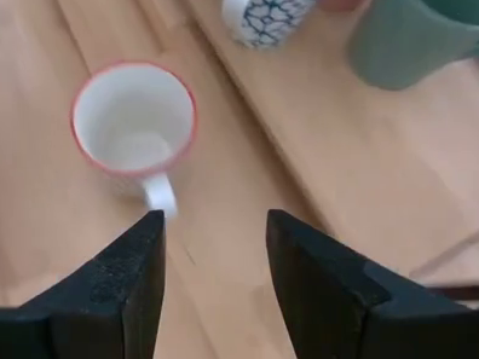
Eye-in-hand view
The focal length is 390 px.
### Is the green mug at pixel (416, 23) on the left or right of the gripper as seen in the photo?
My answer: right.

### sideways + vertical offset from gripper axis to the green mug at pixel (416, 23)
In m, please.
Move 0.152 meters right and 0.048 meters up.

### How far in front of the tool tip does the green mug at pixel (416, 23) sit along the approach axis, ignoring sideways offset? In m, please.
0.192 meters or so.

